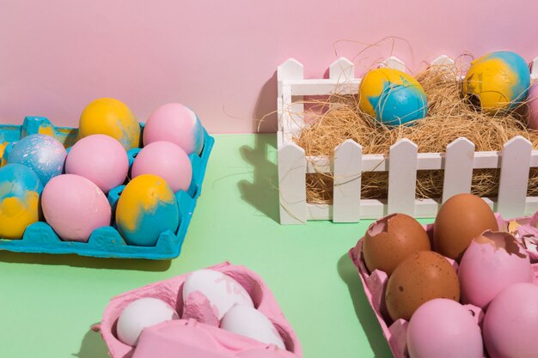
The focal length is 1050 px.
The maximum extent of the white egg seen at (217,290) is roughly 4.5 centimeters.
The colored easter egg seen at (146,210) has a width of 4.6 centimeters.
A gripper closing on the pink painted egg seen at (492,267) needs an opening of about 4.9 centimeters.
